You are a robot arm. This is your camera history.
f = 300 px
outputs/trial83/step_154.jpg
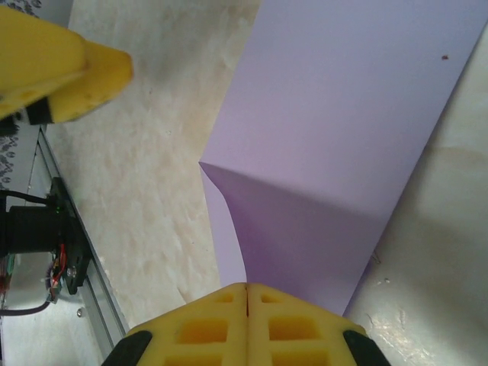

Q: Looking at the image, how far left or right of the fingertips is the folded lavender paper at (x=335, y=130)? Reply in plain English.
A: In the left-right direction, the folded lavender paper at (x=335, y=130) is displaced from the claw by 4.2 cm right.
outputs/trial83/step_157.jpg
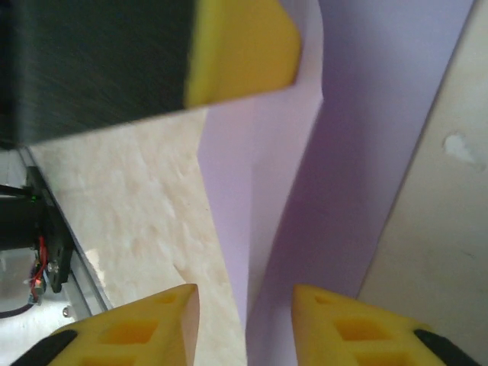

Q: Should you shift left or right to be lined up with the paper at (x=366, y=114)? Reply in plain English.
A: Measured against the claw, the paper at (x=366, y=114) lies right.
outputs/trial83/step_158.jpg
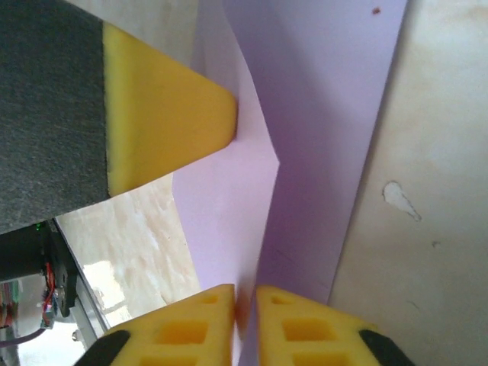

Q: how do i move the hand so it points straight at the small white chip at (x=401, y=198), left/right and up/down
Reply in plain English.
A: Lining the jaws up with the small white chip at (x=401, y=198) requires a translation of 4.0 cm right and 3.5 cm up.
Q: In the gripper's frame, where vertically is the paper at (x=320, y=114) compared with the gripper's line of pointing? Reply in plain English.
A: Measured in the wrist cam image, the paper at (x=320, y=114)'s vertical distance from the end effector's aim line is 5.2 cm up.
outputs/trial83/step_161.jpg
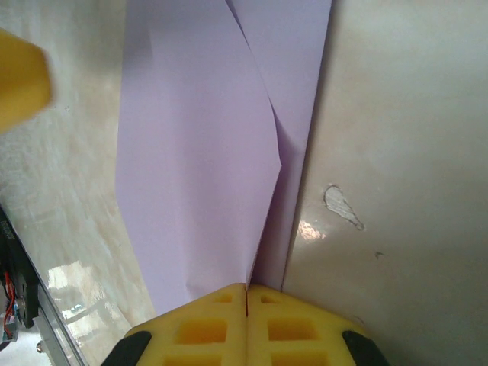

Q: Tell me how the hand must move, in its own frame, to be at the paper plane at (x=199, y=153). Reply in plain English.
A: The displacement from the fingertips to the paper plane at (x=199, y=153) in the end-effector frame is 1.5 cm left, 3.9 cm up and 2.5 cm forward.
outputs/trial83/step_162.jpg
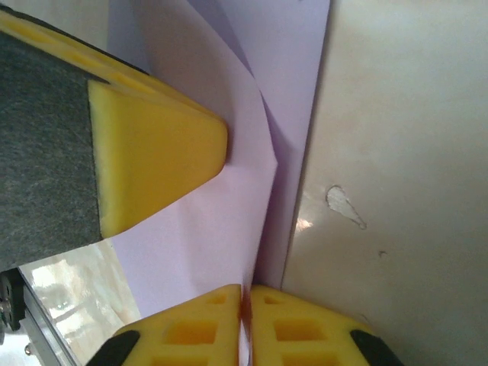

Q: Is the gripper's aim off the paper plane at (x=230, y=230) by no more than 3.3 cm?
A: yep
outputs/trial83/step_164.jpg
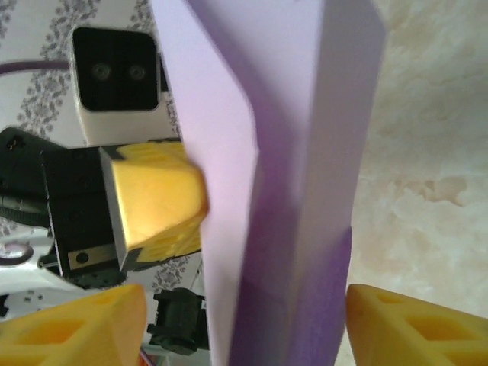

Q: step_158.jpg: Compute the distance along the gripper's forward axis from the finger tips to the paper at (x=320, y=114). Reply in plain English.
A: The gripper's remaining advance to be level with the paper at (x=320, y=114) is 2.6 cm.
